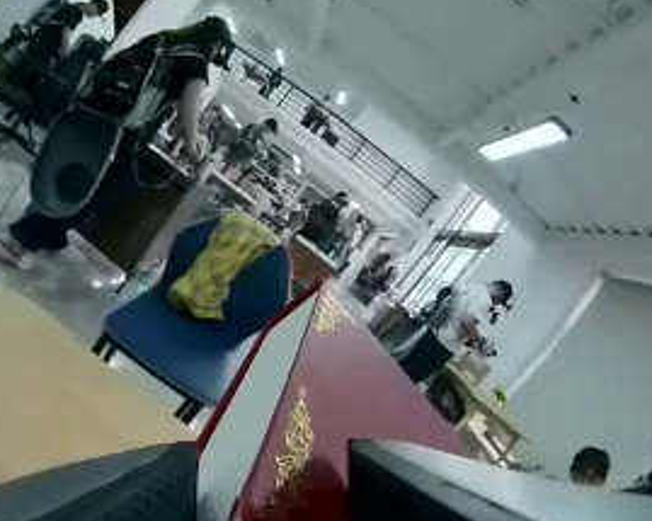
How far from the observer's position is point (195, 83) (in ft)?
4.816

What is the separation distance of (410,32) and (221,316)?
3.044 metres

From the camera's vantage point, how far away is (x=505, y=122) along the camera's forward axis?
3.146 meters

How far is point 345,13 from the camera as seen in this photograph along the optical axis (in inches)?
128.04

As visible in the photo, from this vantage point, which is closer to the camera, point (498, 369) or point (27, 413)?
point (27, 413)

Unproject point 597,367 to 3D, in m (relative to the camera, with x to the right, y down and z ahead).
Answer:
(2.377, 0.895, 2.825)

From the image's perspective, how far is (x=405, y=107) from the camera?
411.1cm

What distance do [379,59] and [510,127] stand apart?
1519 millimetres

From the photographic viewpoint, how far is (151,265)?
1.747 meters

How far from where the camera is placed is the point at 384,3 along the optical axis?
110.26 inches

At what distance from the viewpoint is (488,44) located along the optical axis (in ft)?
8.274

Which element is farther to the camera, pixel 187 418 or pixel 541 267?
pixel 541 267

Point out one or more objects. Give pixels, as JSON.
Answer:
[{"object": "book", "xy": [335, 451]}]

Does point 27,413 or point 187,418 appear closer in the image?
point 27,413

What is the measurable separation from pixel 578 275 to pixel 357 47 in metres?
3.312

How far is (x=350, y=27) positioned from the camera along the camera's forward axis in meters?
3.441

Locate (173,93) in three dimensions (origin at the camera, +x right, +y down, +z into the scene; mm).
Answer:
(-660, -756, 1460)

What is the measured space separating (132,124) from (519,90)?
2787 millimetres
